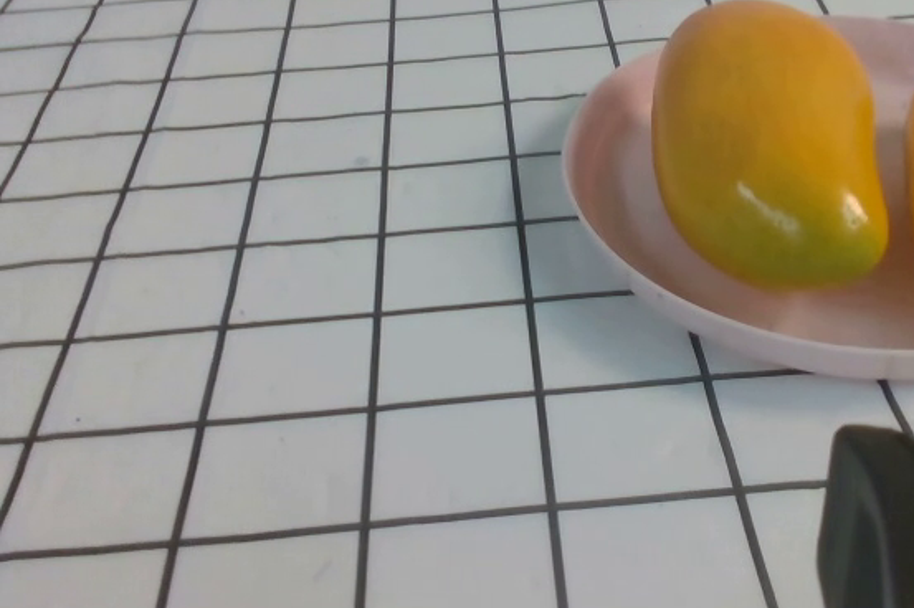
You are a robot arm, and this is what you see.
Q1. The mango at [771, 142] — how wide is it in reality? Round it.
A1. It measures about 6 centimetres.

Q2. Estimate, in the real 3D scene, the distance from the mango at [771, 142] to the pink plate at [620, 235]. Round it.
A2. Around 7 centimetres, point to point.

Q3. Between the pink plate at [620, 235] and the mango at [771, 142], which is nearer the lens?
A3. It looks like the mango is nearer.

